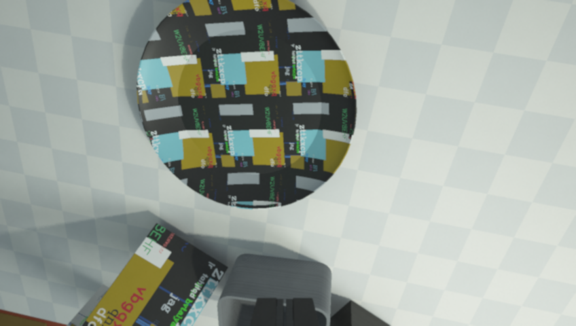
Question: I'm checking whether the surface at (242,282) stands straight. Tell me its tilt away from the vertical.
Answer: Around 0°

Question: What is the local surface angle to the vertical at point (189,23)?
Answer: Around 60°

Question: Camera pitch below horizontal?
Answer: Around 65°

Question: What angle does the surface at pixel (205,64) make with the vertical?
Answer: Around 90°

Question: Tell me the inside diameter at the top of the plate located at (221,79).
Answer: Around 20cm

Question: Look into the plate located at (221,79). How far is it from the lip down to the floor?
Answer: Around 2cm

